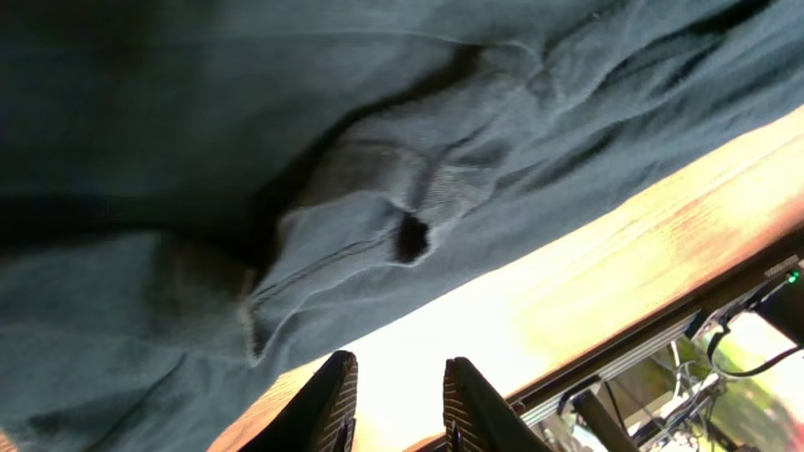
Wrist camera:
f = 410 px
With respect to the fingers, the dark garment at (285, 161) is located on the left.
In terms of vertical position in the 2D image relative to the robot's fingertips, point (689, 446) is further down.
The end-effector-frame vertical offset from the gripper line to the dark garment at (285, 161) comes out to 4.1 centimetres up.
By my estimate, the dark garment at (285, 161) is 10.7 centimetres from the camera.
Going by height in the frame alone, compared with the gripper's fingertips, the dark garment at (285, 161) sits higher.
